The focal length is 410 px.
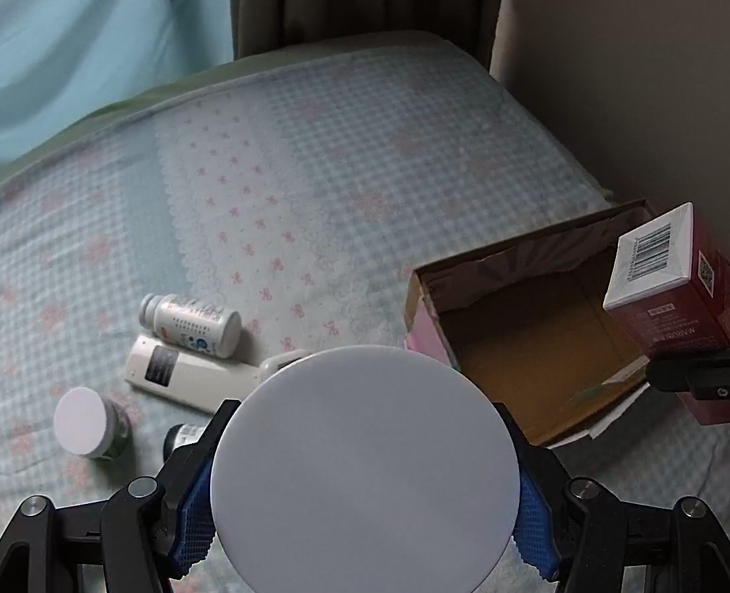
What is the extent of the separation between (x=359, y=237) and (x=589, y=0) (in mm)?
638

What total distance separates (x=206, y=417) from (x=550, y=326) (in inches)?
14.93

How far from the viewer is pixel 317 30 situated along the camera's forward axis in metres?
0.69

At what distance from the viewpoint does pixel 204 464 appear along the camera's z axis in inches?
3.22

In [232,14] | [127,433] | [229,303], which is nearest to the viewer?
[127,433]

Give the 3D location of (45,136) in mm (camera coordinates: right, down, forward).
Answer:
(-769, -390, 698)

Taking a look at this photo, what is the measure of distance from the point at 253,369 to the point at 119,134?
467 millimetres

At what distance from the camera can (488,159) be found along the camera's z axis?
1.756 feet

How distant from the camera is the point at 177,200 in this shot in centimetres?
48.4

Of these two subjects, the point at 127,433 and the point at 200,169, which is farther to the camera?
the point at 200,169

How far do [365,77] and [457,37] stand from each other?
0.35 metres

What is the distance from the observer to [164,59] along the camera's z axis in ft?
2.46

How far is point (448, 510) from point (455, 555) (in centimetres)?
1.1

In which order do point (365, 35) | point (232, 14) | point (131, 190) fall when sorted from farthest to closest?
point (365, 35) > point (232, 14) > point (131, 190)

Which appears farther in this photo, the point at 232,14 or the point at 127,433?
the point at 232,14

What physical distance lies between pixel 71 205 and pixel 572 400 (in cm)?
68.9

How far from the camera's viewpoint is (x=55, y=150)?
0.51 metres

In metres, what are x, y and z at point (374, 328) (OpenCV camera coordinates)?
(0.010, 0.032, 0.419)

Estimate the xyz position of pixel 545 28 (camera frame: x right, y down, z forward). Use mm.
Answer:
(372, -555, 645)

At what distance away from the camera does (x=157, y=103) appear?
0.56 meters

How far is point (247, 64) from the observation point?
62.6cm

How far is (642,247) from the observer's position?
126 millimetres

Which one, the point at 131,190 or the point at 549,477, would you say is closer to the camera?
the point at 549,477
